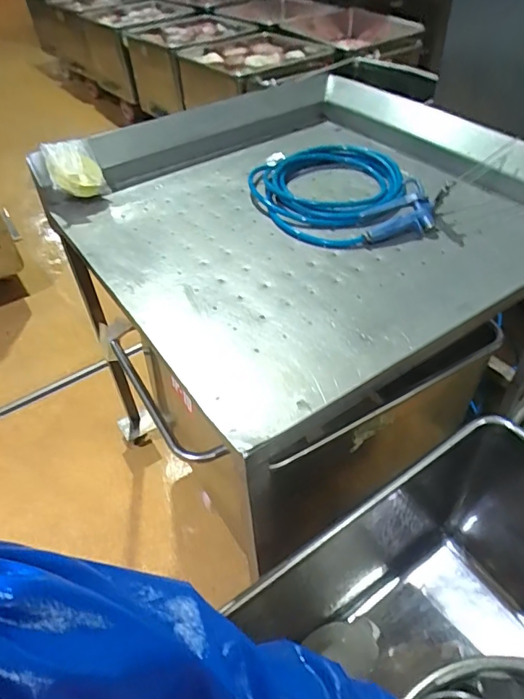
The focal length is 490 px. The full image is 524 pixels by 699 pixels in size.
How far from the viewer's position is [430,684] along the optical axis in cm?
59.8

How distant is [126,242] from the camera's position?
1.00m

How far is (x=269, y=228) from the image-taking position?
994mm

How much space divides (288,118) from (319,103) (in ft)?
0.42

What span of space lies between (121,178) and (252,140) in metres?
0.34

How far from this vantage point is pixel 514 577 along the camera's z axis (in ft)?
4.51

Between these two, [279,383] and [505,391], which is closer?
[279,383]

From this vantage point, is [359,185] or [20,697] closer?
[20,697]

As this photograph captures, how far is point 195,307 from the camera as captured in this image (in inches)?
32.61

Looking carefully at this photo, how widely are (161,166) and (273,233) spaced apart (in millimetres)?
382

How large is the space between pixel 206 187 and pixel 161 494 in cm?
96.0

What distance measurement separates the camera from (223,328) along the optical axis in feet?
2.59

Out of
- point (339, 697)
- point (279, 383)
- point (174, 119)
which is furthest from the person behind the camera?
point (174, 119)

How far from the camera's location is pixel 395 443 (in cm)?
117.8

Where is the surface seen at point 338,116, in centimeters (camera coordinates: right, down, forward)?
(21.1, -64.4, 135.8)

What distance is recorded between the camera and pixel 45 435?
5.634 feet

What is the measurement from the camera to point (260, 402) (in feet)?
2.18

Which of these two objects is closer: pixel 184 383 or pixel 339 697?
pixel 339 697

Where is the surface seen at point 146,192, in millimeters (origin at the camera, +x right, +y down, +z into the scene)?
(-263, -359, 1121)

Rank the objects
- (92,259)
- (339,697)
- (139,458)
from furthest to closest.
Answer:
(139,458)
(92,259)
(339,697)

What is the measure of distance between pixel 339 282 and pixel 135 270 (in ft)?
1.24

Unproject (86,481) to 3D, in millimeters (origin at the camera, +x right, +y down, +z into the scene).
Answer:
(-582, 438, 1630)

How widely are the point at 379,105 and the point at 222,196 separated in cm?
59.9
